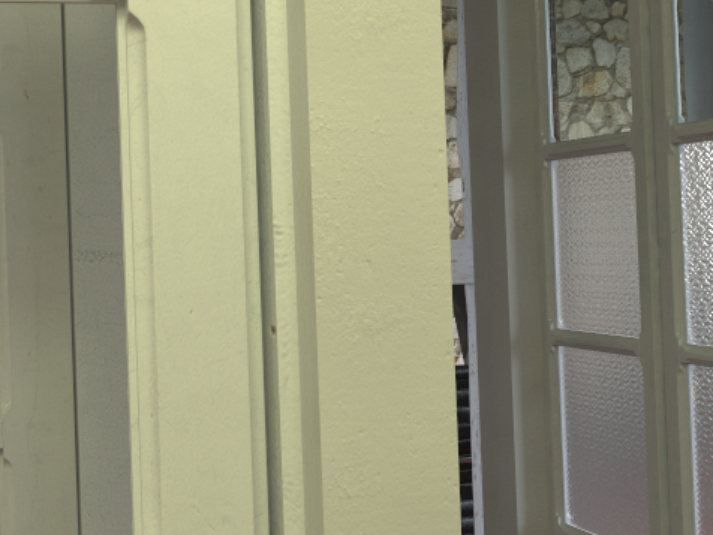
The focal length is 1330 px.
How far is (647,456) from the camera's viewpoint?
2832 mm

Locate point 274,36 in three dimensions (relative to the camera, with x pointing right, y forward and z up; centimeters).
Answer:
(-6, 93, 16)

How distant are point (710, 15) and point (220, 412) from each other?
1917mm

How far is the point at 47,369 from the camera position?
1.72 metres

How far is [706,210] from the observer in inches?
103

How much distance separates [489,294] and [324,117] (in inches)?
94.9

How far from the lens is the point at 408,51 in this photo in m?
0.92

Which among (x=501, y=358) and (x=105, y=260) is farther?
(x=501, y=358)

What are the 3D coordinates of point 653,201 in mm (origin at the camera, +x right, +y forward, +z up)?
(599, 2787, 136)

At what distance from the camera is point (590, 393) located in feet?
10.0

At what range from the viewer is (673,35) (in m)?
2.69

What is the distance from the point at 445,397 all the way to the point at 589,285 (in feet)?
7.06

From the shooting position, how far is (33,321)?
1708 millimetres

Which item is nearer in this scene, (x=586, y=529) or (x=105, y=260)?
(x=105, y=260)

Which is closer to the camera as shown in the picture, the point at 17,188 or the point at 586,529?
the point at 17,188

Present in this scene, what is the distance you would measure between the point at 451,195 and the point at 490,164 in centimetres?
353

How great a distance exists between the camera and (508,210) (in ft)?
10.4

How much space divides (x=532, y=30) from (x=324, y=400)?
2.42 meters

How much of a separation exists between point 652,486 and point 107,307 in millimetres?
1482

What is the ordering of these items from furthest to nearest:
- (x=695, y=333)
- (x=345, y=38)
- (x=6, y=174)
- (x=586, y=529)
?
(x=586, y=529) > (x=695, y=333) > (x=6, y=174) > (x=345, y=38)

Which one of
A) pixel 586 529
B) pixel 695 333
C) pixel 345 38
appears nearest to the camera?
pixel 345 38

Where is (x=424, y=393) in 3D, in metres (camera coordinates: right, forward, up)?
(0.05, 0.93, -0.09)

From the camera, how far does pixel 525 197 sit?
3.20 meters
